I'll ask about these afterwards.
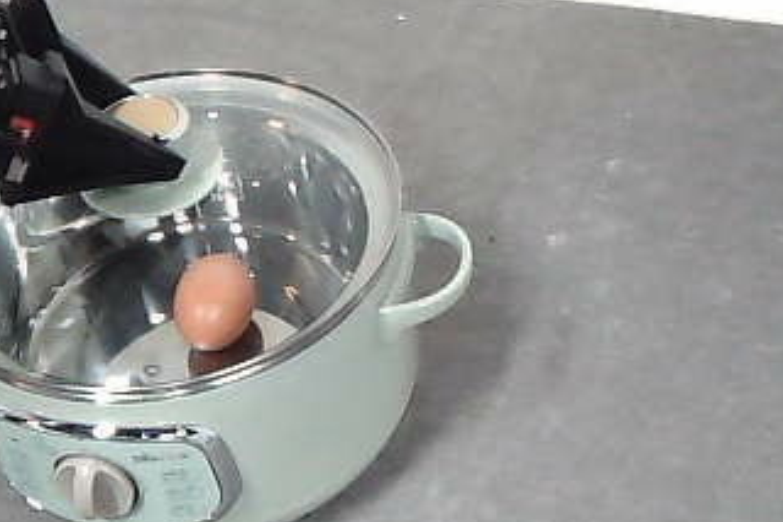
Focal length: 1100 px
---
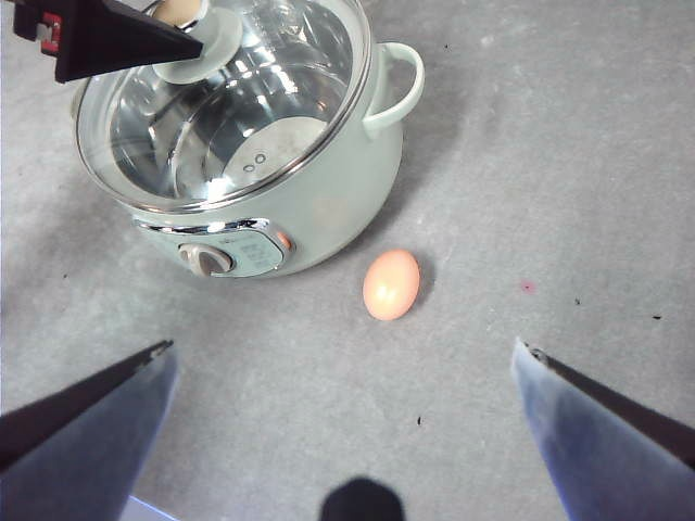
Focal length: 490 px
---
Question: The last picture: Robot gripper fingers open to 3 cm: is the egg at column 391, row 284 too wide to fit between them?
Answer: Yes

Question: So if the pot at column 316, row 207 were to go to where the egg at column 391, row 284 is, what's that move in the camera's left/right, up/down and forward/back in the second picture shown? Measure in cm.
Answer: 5.6 cm to the right, then 5.7 cm down, then 1.8 cm forward

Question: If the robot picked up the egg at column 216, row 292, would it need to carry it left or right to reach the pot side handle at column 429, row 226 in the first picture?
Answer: Right

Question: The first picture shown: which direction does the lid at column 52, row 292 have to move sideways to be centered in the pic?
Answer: Right

